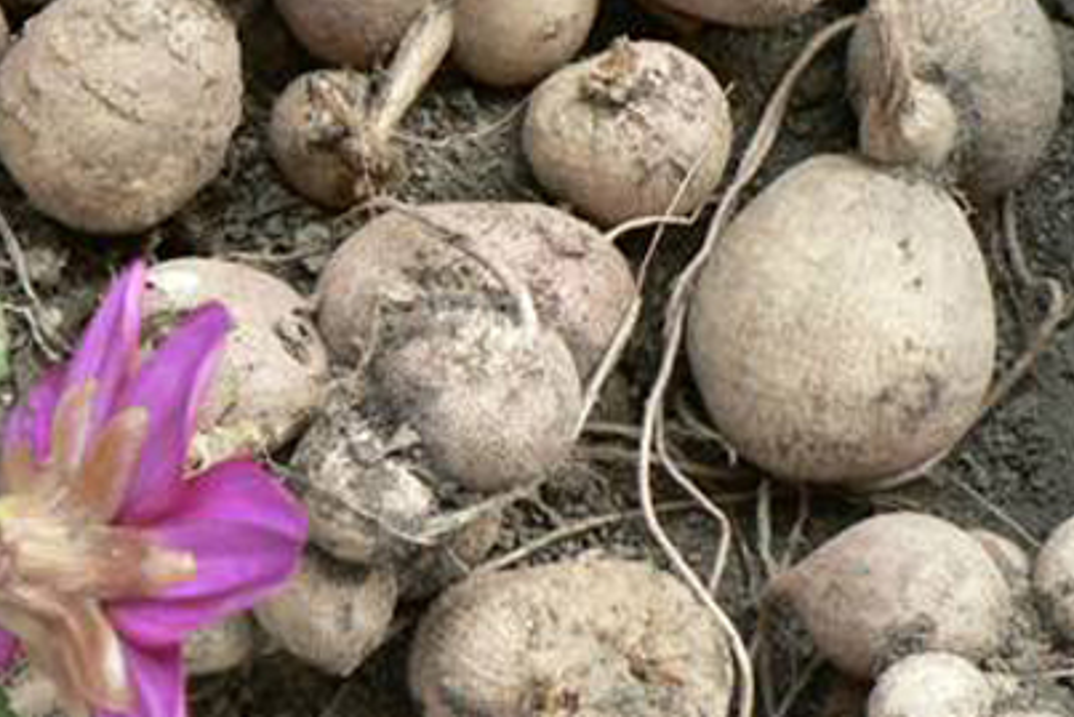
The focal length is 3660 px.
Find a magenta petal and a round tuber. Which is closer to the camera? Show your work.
Magenta petal: at (171, 409), depth ≈ 62.0 cm
Round tuber: at (443, 267), depth ≈ 79.0 cm
Comparison: 62.0 < 79.0
Answer: magenta petal
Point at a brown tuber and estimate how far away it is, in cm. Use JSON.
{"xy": [118, 102], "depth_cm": 79.0}
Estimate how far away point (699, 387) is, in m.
0.835
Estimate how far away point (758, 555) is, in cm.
83.7
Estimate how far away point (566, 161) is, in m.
0.828
